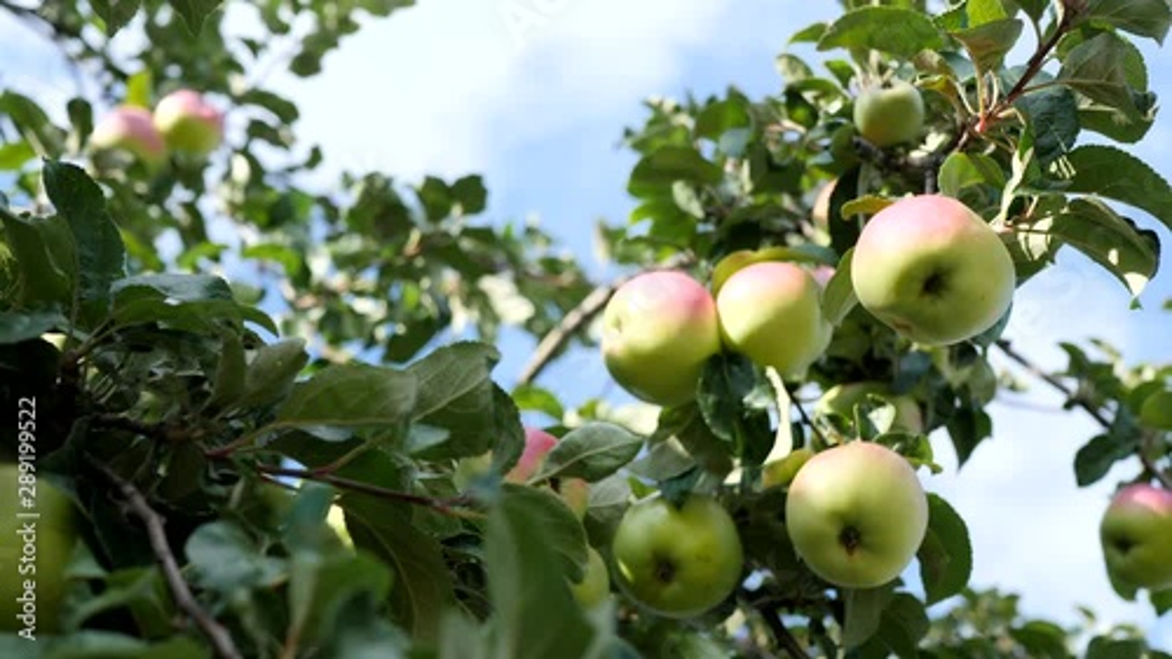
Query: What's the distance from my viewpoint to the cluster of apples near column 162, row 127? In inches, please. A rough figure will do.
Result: 75 inches
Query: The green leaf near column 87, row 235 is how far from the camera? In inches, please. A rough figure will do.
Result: 35 inches
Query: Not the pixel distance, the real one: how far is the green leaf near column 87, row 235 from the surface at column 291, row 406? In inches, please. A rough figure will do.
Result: 5 inches
